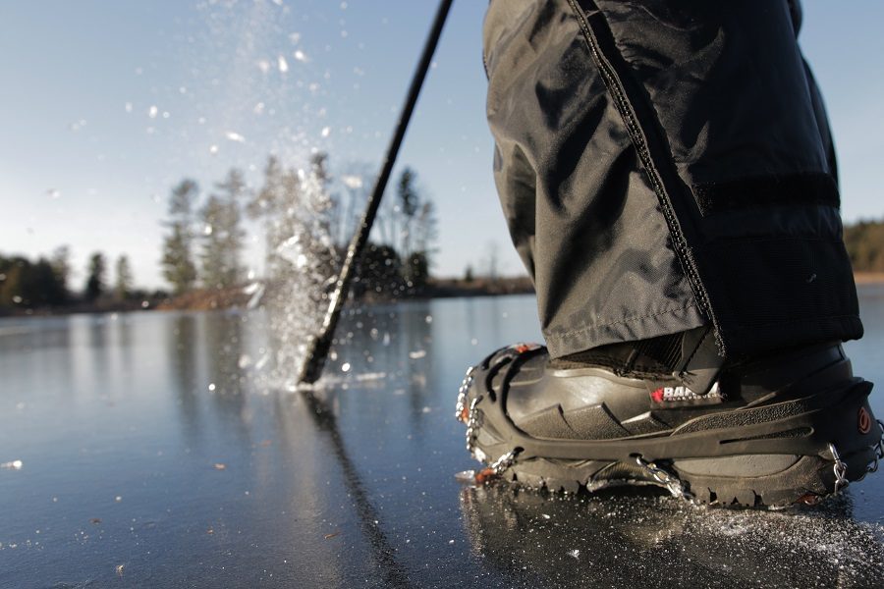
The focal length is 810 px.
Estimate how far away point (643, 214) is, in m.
0.530
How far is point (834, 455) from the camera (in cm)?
51.0
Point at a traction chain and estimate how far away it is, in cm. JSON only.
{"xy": [665, 479], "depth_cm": 55.8}
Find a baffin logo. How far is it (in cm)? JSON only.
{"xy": [682, 394], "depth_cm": 55.4}
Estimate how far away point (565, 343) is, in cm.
57.7
